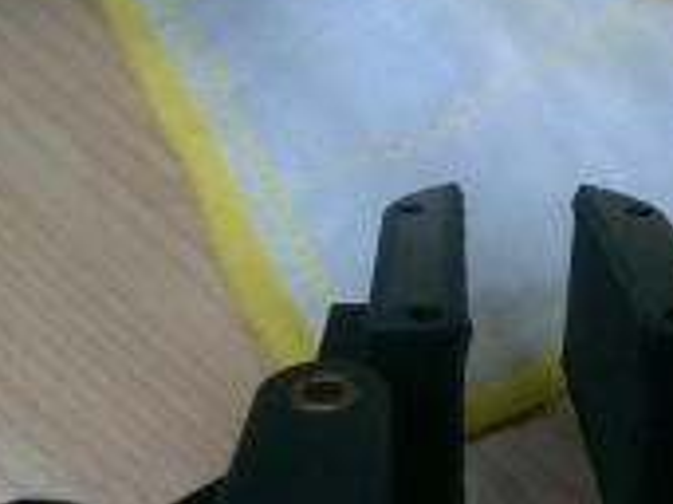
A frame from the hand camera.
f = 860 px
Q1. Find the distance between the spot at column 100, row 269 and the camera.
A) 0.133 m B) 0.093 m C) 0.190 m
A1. A

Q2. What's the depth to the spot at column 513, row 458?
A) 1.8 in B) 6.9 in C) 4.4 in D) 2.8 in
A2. C

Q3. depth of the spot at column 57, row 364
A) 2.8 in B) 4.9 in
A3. B

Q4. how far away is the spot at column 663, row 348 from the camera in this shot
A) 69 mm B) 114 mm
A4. A

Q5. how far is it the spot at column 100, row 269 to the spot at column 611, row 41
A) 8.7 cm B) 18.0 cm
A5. A

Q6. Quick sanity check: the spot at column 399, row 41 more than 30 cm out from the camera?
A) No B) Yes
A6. A

